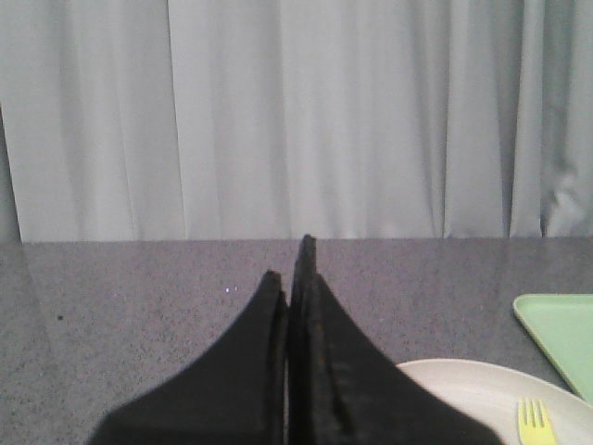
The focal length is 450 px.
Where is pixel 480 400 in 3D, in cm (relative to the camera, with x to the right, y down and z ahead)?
(15.8, 17.2, 39.6)

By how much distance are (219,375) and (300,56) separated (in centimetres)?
68.5

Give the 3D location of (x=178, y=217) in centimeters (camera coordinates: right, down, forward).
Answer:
(-20.5, 2.7, 78.3)

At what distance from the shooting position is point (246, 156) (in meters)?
0.750

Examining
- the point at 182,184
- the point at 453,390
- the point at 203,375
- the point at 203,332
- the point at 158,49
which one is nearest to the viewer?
the point at 203,375

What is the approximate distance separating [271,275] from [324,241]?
65.9 cm

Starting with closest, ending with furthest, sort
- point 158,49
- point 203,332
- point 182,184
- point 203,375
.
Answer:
point 203,375 < point 203,332 < point 158,49 < point 182,184

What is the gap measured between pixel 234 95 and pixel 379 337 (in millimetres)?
431

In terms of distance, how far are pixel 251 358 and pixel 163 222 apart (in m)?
0.744

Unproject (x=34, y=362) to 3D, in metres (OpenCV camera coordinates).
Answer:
(-0.275, 0.168, 0.480)

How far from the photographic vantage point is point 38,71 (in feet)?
2.370

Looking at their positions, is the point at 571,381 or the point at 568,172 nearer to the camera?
the point at 571,381

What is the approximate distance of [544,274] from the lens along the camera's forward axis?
642 millimetres

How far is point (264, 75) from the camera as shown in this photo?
71.5 centimetres

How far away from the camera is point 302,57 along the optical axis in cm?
70.8

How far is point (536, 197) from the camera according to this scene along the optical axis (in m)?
0.756

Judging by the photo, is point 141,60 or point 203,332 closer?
point 203,332

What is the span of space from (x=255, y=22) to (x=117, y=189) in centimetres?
35.6

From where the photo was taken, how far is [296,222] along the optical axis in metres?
0.786

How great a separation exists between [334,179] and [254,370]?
695mm

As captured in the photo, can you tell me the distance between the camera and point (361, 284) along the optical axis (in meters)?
0.626

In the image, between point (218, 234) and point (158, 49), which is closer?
point (158, 49)

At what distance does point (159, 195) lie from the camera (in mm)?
771
